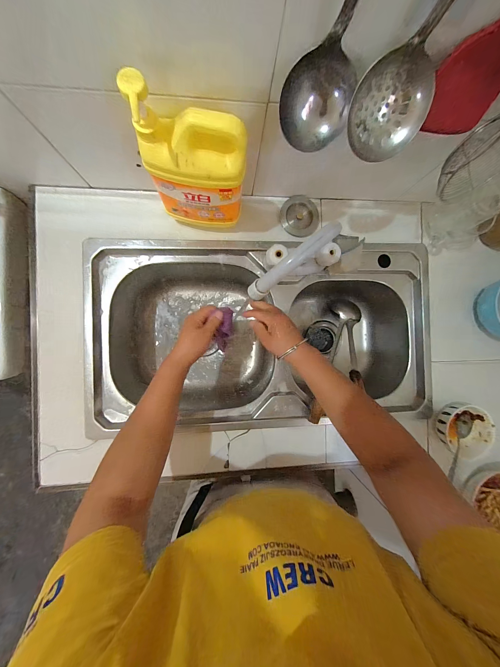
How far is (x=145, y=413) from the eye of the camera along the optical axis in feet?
1.13

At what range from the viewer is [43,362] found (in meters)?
0.47

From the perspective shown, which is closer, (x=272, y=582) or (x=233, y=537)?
(x=272, y=582)

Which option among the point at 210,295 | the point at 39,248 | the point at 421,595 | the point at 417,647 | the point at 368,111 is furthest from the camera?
the point at 210,295

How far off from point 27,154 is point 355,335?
890 millimetres

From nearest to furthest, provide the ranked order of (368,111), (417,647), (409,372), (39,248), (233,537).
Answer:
(417,647), (233,537), (368,111), (39,248), (409,372)

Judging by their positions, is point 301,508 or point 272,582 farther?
point 301,508

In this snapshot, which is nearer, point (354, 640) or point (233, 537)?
point (354, 640)

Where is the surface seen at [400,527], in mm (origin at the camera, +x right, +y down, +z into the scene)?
(180, 232, 283)

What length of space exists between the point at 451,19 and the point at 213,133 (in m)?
0.26

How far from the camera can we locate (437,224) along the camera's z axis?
1.693 feet

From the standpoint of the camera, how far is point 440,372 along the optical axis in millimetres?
774

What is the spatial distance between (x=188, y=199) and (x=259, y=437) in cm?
47.4

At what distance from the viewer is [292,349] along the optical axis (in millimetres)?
412

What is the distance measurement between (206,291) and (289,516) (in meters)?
0.54

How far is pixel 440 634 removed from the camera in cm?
16.4

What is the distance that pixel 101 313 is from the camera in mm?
487

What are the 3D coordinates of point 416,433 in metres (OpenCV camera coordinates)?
(0.386, 0.233, 0.551)

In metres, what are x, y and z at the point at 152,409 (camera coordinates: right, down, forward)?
(-0.144, 0.113, 0.351)

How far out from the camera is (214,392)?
657 millimetres

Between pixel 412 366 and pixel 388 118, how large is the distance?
476 mm

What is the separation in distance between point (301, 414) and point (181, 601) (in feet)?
1.16

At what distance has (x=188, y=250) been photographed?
53.0 centimetres
